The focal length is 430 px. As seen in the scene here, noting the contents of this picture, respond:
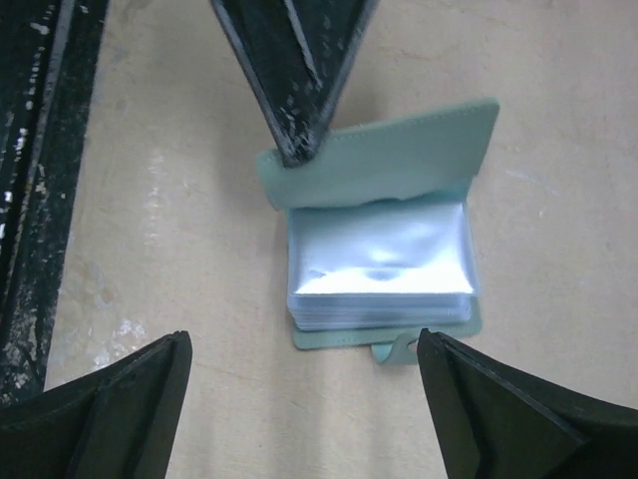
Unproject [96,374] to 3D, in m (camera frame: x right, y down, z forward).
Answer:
(-0.052, 0.031, 0.098)

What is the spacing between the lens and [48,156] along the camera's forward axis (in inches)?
10.05

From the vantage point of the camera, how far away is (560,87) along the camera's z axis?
28.1cm

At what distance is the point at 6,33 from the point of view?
26.6 centimetres

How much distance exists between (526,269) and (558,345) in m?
0.045

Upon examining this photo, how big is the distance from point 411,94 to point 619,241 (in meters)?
0.154

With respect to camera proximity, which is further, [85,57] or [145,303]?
[85,57]

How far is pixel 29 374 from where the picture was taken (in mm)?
237

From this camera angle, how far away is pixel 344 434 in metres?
0.227

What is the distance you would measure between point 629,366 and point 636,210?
9.4 centimetres

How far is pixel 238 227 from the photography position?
0.818 feet

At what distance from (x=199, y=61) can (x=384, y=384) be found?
22.4 cm

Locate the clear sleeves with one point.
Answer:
[380, 264]

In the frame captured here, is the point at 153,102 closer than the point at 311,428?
No

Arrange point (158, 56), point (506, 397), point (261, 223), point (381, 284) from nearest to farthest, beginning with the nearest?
point (506, 397), point (381, 284), point (261, 223), point (158, 56)

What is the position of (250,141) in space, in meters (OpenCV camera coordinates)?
(-0.041, -0.059, 0.262)

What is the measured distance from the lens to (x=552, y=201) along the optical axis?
263 millimetres

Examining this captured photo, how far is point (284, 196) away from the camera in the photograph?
19.9 centimetres
